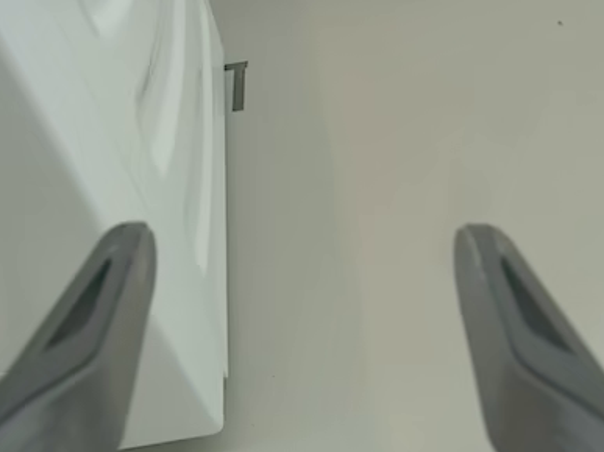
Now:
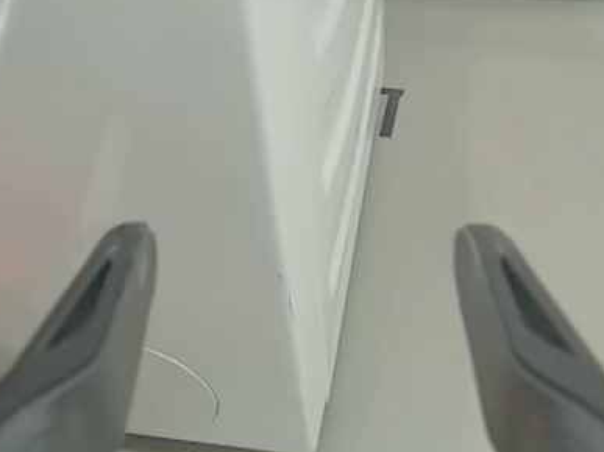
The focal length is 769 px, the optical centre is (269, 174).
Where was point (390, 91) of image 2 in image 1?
[234, 66]
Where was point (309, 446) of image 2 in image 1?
[215, 424]
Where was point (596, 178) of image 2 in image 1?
[442, 99]
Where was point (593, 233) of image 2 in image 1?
[448, 151]
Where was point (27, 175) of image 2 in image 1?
out of view
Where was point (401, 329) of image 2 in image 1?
[288, 289]
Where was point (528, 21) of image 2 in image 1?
out of view
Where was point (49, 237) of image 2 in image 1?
out of view
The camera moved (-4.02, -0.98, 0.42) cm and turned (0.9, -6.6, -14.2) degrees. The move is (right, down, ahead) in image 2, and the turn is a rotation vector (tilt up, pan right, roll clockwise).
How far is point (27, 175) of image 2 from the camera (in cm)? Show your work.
Match in image 1: out of view, so can't triangulate
Depth by eye ~ 32.7 cm
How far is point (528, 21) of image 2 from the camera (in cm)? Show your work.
Match in image 1: out of view, so can't triangulate
Depth by eye ~ 85.7 cm
